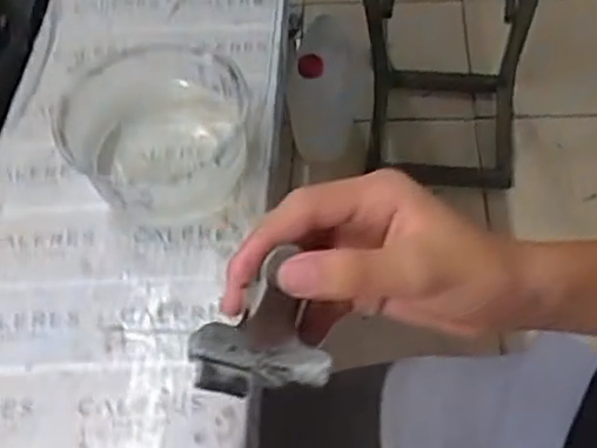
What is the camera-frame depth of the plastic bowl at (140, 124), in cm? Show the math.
Edges: (53, 134), (247, 134)
Real size parallel to the image plane ~ 12.6 cm
Size in pixels = 247 - 53 = 194 px
Focal length ~ 740 px
Distance = focal length * real size / size in pixels = 740 * 12.6 / 194 = 48.1 cm
